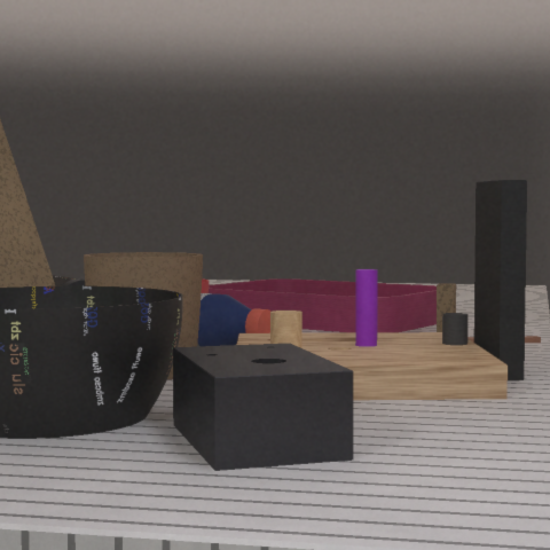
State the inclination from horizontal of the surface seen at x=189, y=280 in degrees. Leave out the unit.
86
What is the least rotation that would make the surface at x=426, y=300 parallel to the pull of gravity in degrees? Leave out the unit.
0
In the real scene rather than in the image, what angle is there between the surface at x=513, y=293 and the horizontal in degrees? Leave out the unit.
90
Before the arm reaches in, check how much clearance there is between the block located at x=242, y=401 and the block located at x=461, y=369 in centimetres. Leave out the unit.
5.9
